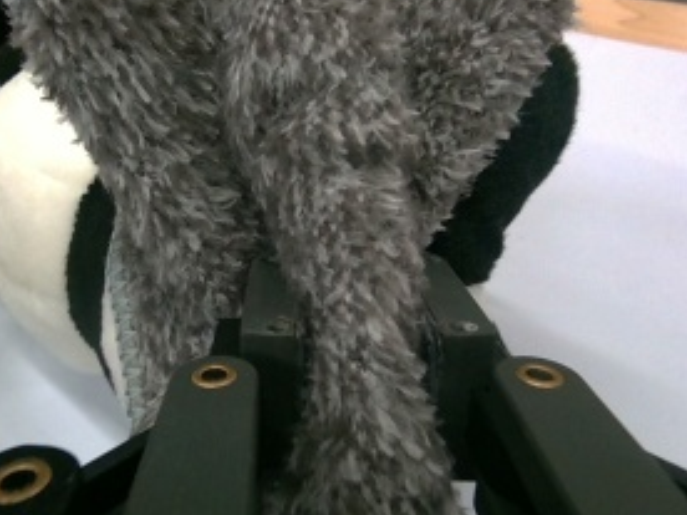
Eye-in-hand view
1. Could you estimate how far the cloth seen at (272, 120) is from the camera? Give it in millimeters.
Roughly 85 mm.
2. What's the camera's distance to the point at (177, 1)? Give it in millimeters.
Close to 86 mm.
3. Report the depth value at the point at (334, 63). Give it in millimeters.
About 84 mm from the camera.
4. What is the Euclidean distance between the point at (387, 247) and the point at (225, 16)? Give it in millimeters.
Best guess: 46 mm.
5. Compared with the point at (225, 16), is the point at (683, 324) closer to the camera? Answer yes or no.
no
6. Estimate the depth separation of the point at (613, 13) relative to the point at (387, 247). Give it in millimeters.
The gap is 274 mm.
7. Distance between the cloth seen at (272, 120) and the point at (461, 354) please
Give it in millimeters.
Approximately 46 mm.
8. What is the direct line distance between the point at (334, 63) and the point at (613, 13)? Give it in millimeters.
About 345 mm.
